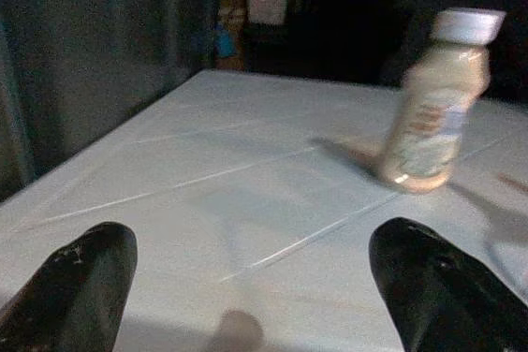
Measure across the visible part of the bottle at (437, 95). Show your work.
Real span ≈ 5.1 cm
Edges: (403, 81), (469, 108)
Span in the image = sqrt((469 - 403)^2 + (108 - 81)^2) = 71 px
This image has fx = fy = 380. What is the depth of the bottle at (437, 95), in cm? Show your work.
Depth = focal length * real span / span in the image = 380 * 5.1 / 71 = 27.3 cm
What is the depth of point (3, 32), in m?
0.273
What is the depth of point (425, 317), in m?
0.076
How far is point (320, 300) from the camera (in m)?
0.198
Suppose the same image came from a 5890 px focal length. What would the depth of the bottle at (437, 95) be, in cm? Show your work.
Depth = focal length * real span / span in the image = 5890 * 5.1 / 71 = 423.1 cm
